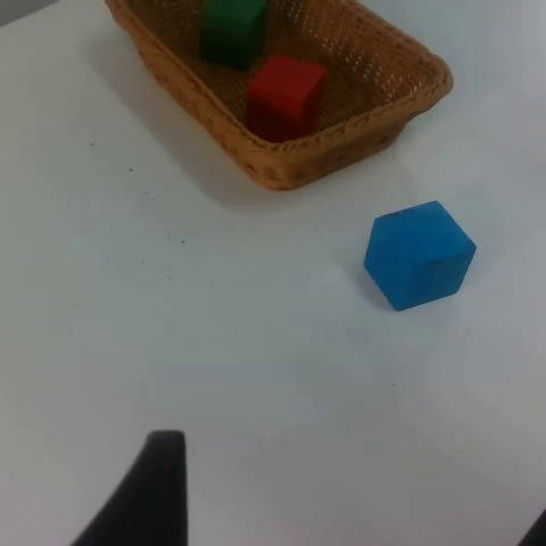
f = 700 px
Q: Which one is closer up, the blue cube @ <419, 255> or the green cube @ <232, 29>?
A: The blue cube
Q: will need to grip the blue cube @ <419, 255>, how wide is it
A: Roughly 7.6 cm
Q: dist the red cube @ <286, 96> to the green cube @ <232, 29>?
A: Roughly 11.8 cm
